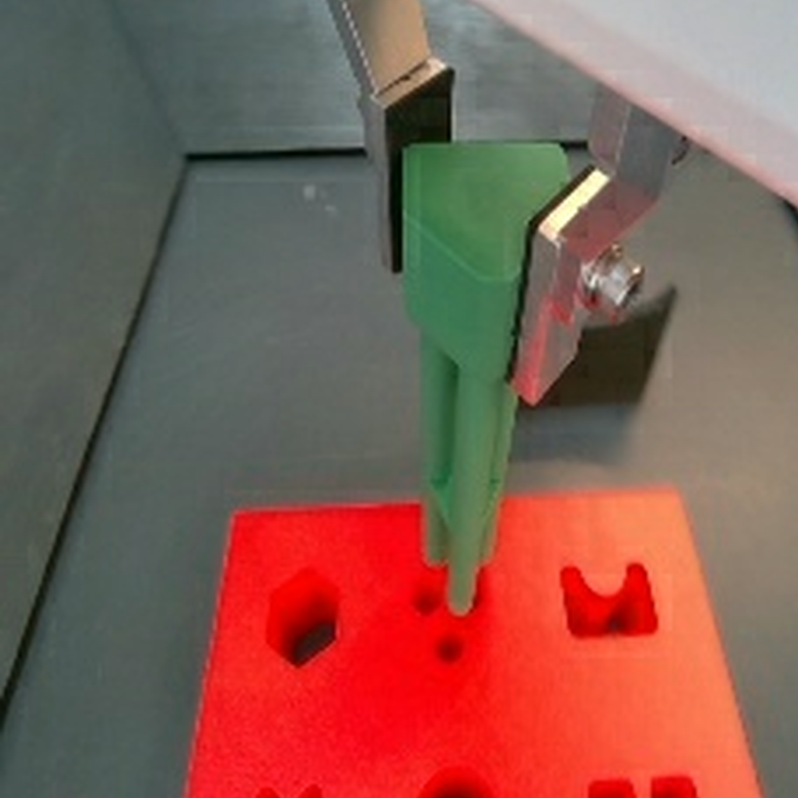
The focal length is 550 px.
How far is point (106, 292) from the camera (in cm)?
38.6
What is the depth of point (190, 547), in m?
0.32
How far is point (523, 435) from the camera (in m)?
0.36
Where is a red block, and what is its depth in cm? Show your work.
Pixel: (351, 677)
Endpoints: (208, 670), (726, 670)
Apparent size = 726 - 208 = 518 px
True size ~ 22.6 cm
Depth = focal length * true size / apparent size = 550 * 22.6 / 518 = 24.0 cm
